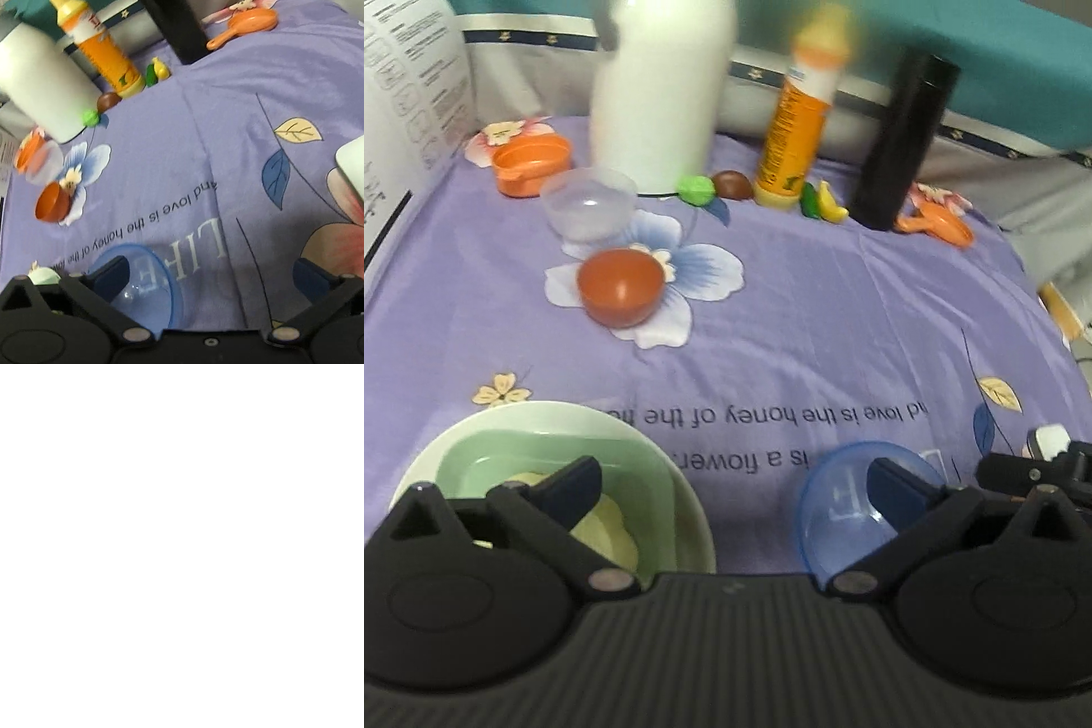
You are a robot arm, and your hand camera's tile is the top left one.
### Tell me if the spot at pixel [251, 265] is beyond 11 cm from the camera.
Yes

